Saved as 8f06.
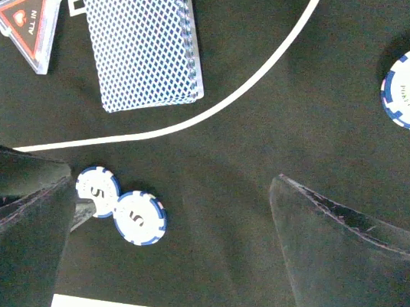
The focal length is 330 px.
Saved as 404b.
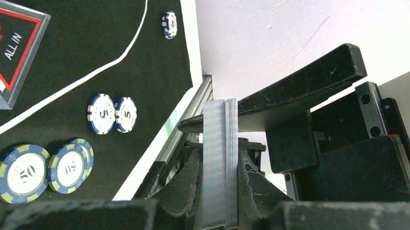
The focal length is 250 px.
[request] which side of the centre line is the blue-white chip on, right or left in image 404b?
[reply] left
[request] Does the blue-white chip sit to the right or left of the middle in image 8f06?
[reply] left
